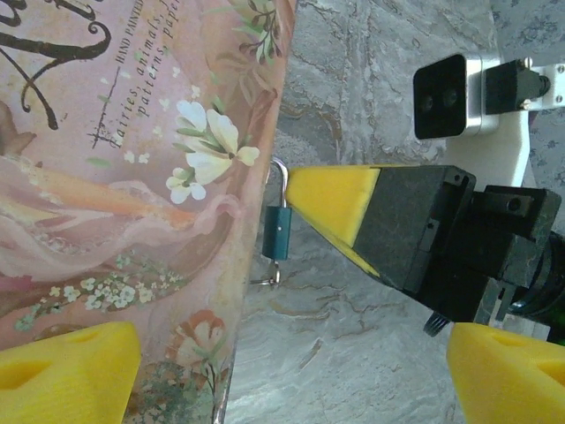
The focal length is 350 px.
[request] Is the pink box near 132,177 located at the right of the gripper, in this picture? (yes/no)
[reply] no
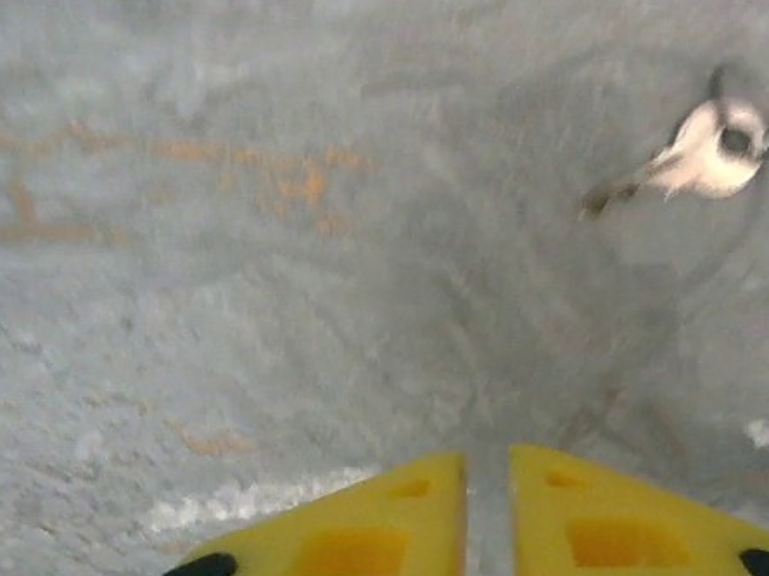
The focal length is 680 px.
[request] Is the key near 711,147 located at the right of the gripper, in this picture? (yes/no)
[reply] yes
